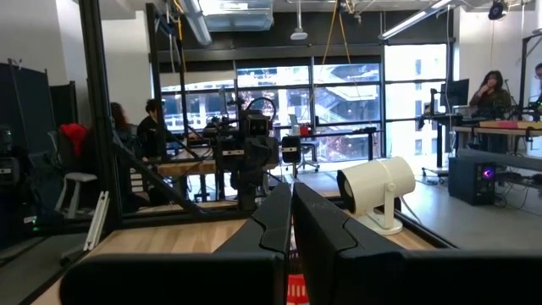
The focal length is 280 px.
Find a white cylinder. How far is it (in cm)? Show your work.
Pixel: (369, 176)
Endpoints: (347, 194), (409, 167)
Apparent size = √((409 - 347)² + (194 - 167)²) = 68 px
Physical size ≈ 15.1 cm
Distance from the camera = focal length · physical size / apparent size = 280 · 15.1 / 68 = 62.2 cm
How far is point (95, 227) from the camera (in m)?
0.66
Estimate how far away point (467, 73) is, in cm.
442.4
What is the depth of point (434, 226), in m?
2.42
